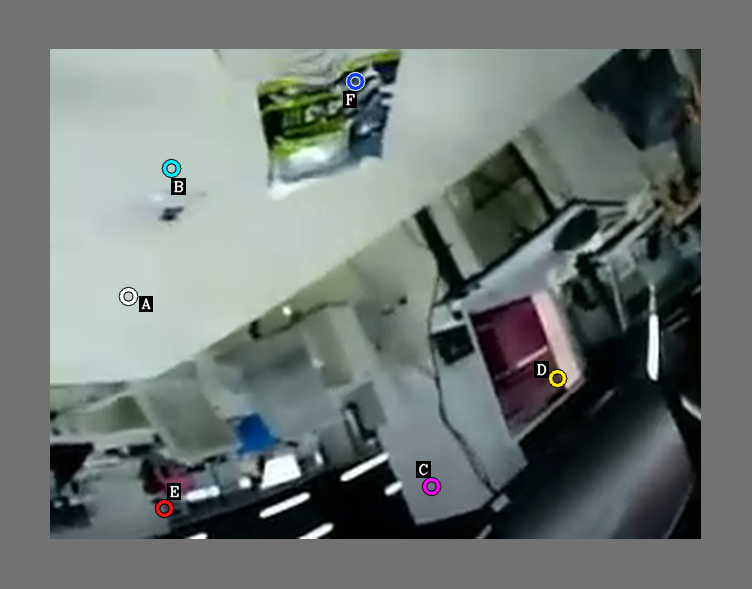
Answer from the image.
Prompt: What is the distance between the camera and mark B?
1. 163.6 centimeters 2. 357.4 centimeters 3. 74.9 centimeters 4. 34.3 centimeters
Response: 4. 34.3 centimeters

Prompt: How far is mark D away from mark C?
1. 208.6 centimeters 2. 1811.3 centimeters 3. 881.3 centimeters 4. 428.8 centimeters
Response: 4. 428.8 centimeters

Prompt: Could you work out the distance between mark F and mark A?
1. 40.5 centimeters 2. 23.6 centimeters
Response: 1. 40.5 centimeters

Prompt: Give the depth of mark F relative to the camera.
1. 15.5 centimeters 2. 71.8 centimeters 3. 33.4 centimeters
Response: 3. 33.4 centimeters

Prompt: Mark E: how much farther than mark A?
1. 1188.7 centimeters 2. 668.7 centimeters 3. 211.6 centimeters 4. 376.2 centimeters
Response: 4. 376.2 centimeters

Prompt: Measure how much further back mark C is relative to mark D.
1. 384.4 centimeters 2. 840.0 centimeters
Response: 1. 384.4 centimeters

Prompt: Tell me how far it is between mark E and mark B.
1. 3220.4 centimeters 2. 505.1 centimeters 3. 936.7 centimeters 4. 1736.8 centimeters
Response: 2. 505.1 centimeters

